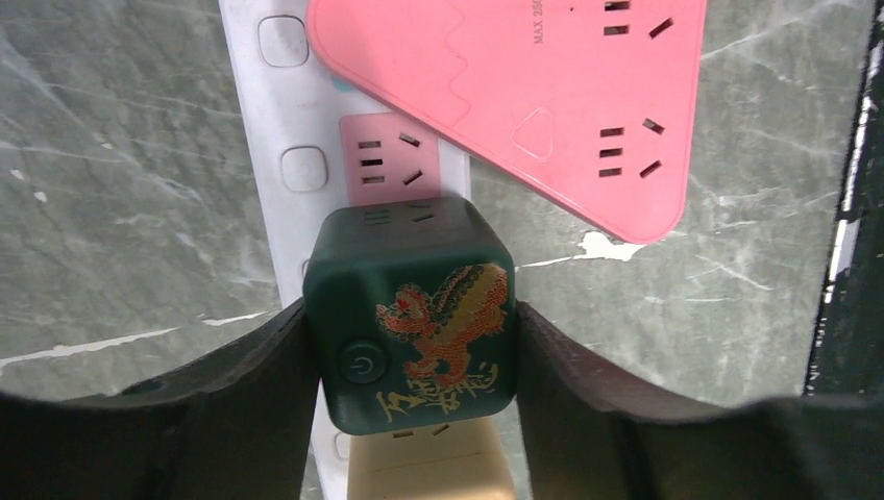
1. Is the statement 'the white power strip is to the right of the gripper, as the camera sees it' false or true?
false
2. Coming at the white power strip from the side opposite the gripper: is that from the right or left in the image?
left
